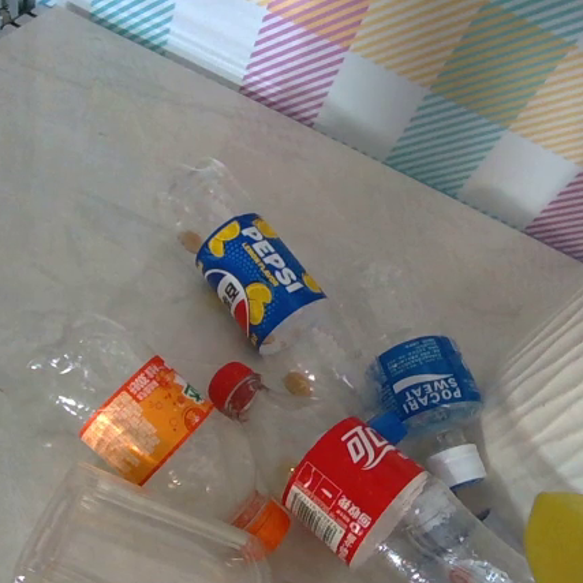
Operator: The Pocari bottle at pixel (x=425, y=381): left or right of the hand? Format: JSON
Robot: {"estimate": "right"}
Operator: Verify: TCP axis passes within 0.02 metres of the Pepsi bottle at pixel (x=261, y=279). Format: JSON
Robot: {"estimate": false}
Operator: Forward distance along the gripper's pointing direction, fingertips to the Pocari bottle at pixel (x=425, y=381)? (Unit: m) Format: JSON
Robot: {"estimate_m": 0.206}
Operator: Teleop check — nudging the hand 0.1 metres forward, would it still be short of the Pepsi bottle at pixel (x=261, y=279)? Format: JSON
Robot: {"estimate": true}
